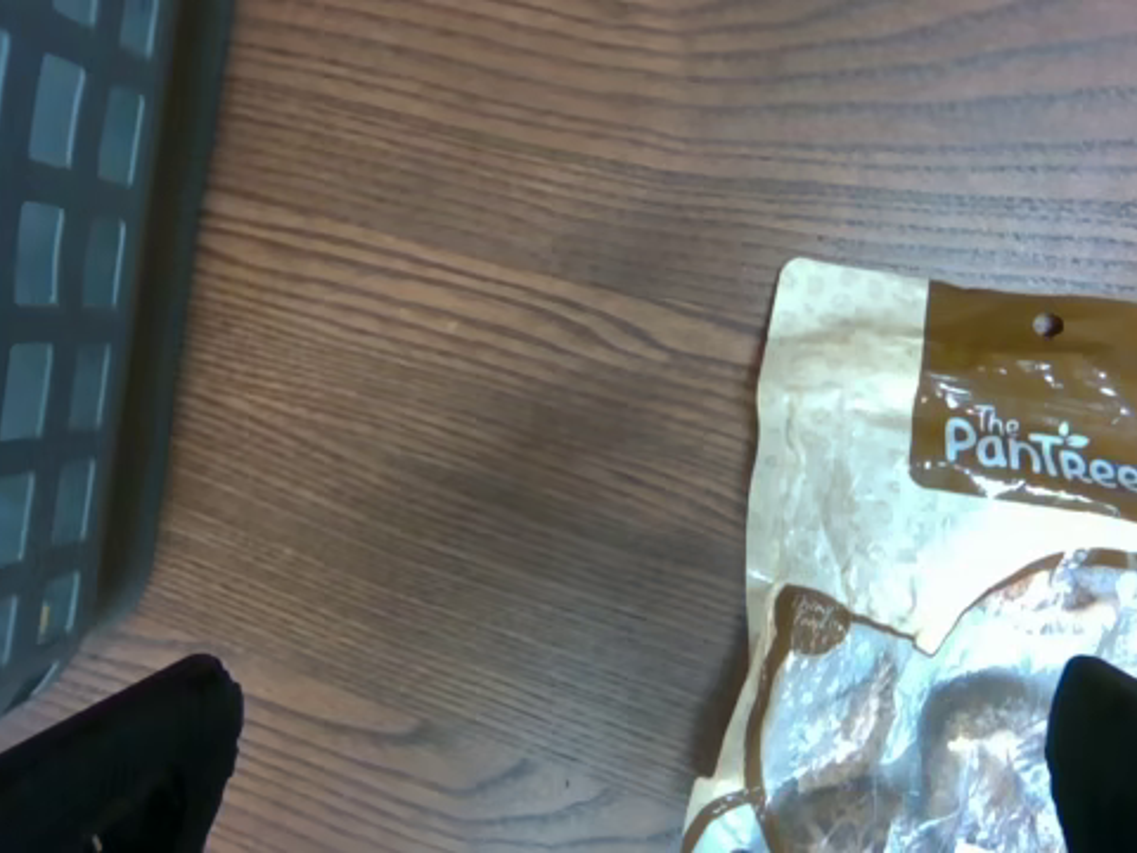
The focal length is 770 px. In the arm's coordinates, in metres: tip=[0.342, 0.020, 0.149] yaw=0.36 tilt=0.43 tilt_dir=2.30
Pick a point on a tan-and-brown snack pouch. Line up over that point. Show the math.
Tan-and-brown snack pouch: at (1041, 460)
Going straight down, the gripper lands at: (708, 506)
Offset right in the picture ≈ 0.092 m
Offset up in the picture ≈ 0.019 m
Picture right, in the arm's axes = (cos(yaw), sin(yaw)) = (cos(0.36), sin(0.36)) = (0.936, 0.352)
Picture up, in the arm's axes = (-sin(yaw), cos(yaw)) = (-0.352, 0.936)
Move = offset right × picture right + offset up × picture up = 0.092 × (0.936, 0.352) + 0.019 × (-0.352, 0.936) = (0.079, 0.050) m
New position = tip + move = (0.342, 0.020) + (0.079, 0.050) = (0.421, 0.070) m
Distance to move = √(0.079² + 0.050²) = 0.093 m
Lined up already (within 0.02 m)? 0.093 ≥ 0.02, so no
